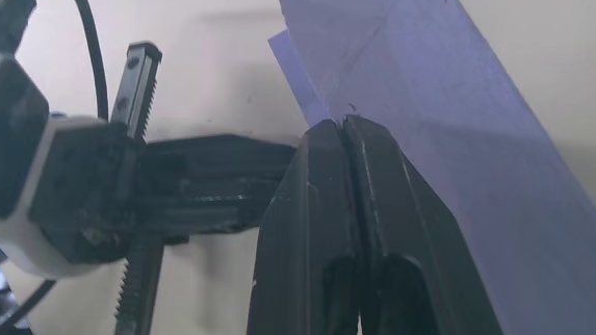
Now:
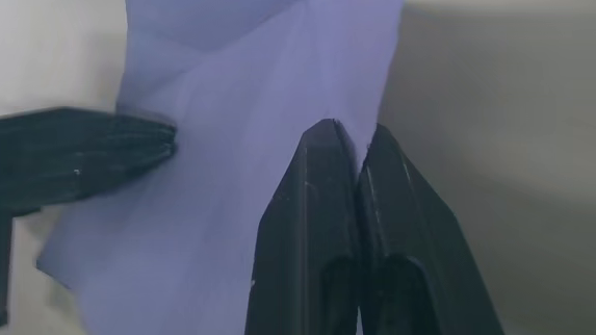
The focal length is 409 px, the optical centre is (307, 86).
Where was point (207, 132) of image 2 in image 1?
hidden
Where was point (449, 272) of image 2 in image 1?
on the gripper
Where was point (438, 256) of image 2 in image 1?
on the gripper
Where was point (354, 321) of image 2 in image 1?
on the gripper
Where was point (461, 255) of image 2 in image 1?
on the gripper
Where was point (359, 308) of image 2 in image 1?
on the gripper
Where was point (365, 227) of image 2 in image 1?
on the gripper
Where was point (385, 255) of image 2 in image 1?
on the gripper
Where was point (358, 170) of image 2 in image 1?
on the gripper
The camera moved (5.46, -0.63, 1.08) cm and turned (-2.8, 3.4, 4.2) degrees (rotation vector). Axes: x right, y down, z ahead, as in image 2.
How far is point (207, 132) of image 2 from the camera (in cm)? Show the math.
Same point in image 1: hidden, so can't triangulate
Depth by eye ≈ 13.9 cm
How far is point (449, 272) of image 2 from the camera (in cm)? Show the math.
Same point in image 1: it moves with the camera, so can't triangulate
Depth by eye ≈ 5.8 cm
